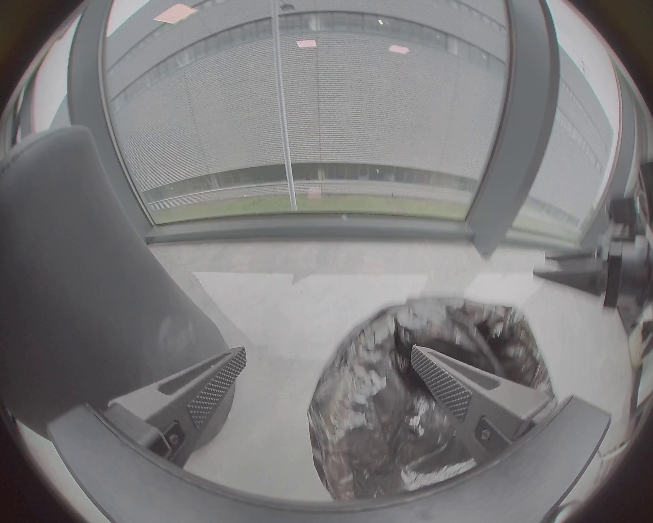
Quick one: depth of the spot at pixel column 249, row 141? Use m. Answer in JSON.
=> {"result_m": 0.439}
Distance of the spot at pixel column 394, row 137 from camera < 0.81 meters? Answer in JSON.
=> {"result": true}
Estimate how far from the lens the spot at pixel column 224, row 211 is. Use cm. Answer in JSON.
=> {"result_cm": 60.4}
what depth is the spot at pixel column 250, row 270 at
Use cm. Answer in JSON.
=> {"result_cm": 50.0}
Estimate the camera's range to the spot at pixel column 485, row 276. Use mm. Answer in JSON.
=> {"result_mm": 468}
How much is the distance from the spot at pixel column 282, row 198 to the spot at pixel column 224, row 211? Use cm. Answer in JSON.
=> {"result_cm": 24.0}
